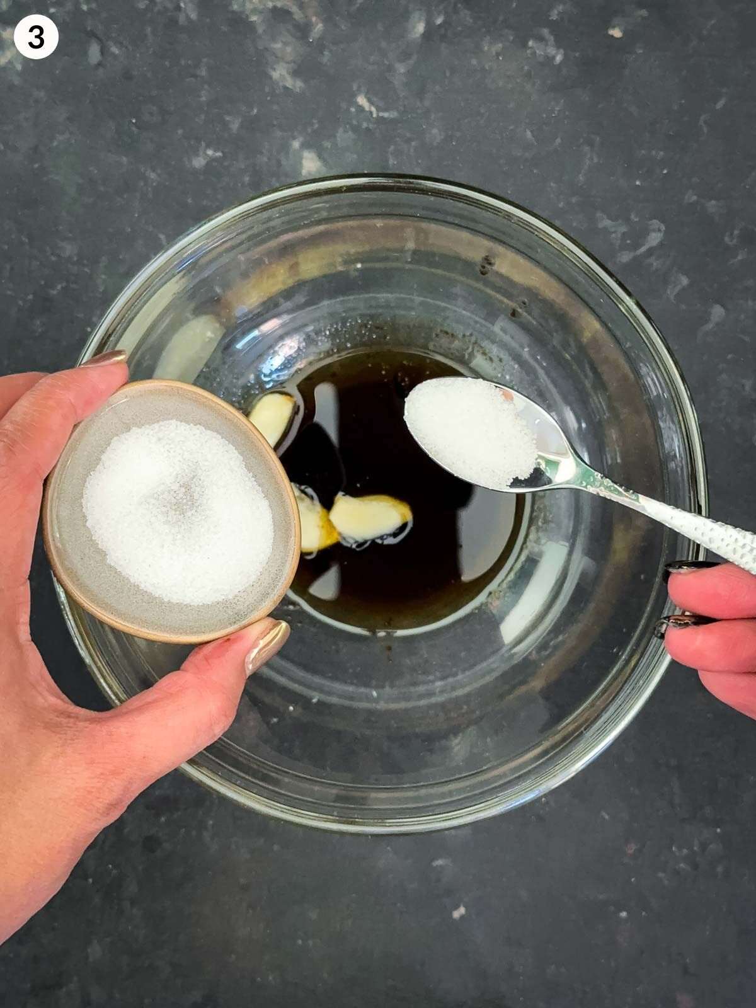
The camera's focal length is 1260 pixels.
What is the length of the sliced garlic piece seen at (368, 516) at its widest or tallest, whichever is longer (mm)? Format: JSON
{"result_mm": 30}
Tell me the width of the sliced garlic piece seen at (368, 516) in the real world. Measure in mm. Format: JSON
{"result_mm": 16}
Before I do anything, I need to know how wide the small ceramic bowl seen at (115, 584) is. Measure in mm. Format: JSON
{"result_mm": 80}
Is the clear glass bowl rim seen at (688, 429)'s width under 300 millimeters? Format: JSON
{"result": true}
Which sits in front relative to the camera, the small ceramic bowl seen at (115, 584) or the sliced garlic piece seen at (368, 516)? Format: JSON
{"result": "small ceramic bowl"}
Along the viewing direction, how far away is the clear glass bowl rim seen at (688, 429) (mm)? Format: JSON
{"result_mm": 409}
